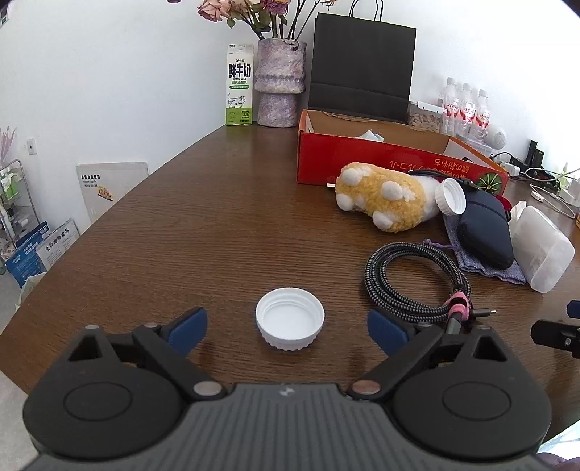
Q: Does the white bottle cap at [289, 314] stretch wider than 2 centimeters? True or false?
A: True.
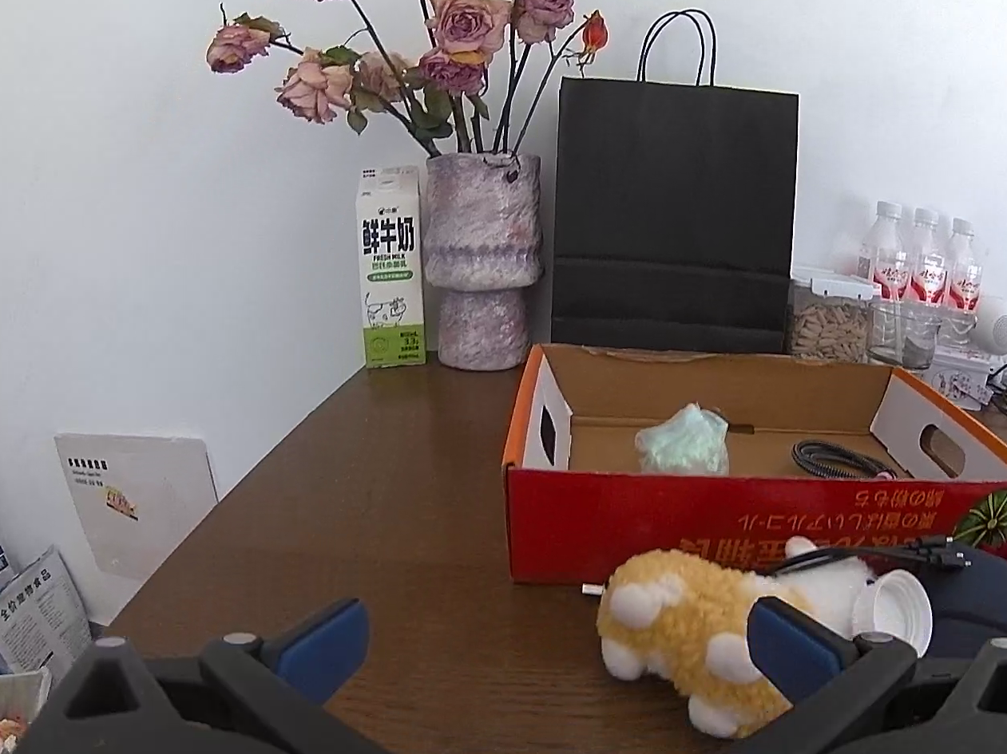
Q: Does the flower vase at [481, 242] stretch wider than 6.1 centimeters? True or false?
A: True.
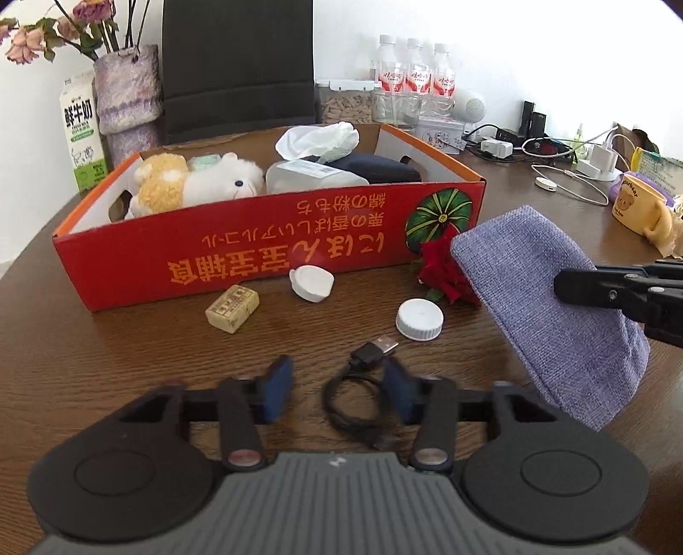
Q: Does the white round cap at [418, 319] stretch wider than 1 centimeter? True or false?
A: True.
